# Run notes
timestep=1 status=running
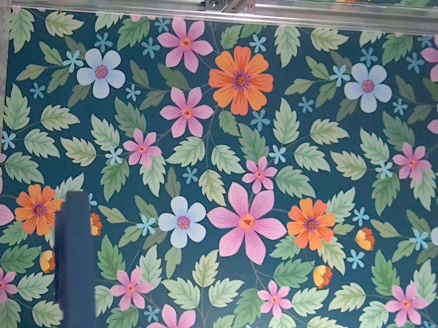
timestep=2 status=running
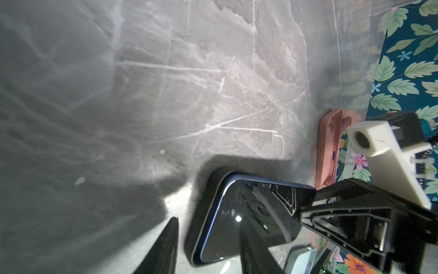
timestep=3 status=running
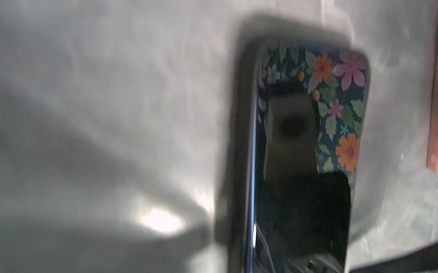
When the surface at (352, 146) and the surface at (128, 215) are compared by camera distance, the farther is the surface at (352, 146).
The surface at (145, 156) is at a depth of 8.6 cm.
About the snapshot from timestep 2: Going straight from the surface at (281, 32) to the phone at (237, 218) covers 16.2 cm.
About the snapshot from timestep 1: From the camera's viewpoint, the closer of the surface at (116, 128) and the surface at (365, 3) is the surface at (116, 128).
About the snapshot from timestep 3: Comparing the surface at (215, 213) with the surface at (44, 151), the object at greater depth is the surface at (215, 213).
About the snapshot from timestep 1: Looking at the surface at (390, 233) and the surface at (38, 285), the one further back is the surface at (390, 233).
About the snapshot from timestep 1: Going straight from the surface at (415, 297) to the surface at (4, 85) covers 82.3 cm.
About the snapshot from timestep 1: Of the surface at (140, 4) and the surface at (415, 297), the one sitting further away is the surface at (415, 297).
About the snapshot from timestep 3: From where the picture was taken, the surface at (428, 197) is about 25.7 cm away.
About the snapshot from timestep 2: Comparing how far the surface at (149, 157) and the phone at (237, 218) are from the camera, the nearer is the surface at (149, 157).
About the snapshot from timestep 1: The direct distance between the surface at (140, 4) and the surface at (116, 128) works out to 21.6 cm.
